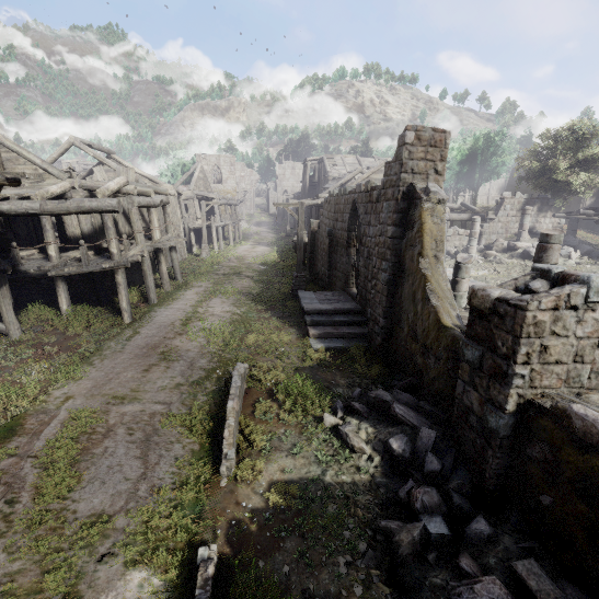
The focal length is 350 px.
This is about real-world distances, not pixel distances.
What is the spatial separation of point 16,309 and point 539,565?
63.7ft

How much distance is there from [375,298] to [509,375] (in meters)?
6.46

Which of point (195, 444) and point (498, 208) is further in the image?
point (498, 208)

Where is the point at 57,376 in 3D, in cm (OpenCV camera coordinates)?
(-714, 226, 992)

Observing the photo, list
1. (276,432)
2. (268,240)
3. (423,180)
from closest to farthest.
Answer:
(276,432) < (423,180) < (268,240)

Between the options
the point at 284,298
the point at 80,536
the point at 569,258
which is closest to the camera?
the point at 80,536

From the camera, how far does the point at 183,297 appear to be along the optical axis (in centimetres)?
1705

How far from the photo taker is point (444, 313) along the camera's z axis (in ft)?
28.2

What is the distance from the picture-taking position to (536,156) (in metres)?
27.6

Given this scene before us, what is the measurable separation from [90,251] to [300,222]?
983cm

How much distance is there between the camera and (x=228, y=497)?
6.46m

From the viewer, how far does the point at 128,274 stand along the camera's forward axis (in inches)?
741

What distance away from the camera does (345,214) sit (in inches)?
659

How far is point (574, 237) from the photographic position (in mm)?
23808

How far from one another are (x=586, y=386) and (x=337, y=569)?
5293 mm

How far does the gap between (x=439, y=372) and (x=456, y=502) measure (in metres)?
2.94

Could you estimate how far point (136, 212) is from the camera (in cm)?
1550

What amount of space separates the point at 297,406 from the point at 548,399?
16.7 feet

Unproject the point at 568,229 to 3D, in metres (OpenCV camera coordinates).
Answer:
(17.94, -4.65, 24.49)

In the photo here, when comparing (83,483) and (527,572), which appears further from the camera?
(83,483)

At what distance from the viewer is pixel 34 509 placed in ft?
18.6

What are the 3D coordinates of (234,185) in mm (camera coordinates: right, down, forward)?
(-10196, -17755, 54811)

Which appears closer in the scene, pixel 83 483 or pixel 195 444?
pixel 83 483
